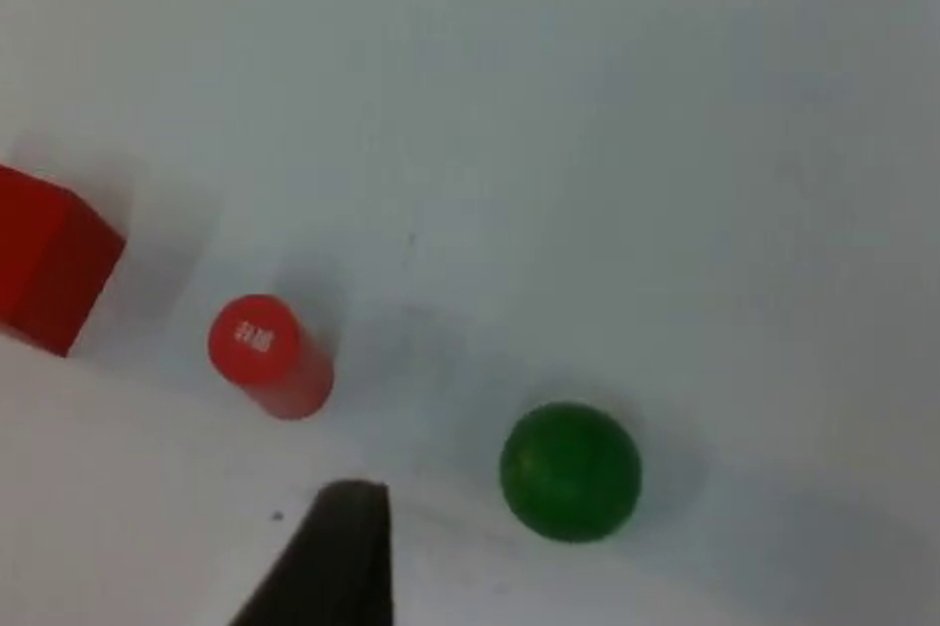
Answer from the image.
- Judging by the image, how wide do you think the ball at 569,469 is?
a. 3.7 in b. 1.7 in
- b.
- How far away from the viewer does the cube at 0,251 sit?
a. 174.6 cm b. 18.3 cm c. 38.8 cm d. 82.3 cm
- c.
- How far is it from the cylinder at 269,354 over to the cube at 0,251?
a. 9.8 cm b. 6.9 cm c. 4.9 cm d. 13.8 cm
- a.
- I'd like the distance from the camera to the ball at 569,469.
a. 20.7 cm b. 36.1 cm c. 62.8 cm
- b.
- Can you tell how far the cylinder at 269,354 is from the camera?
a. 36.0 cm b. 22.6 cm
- a.
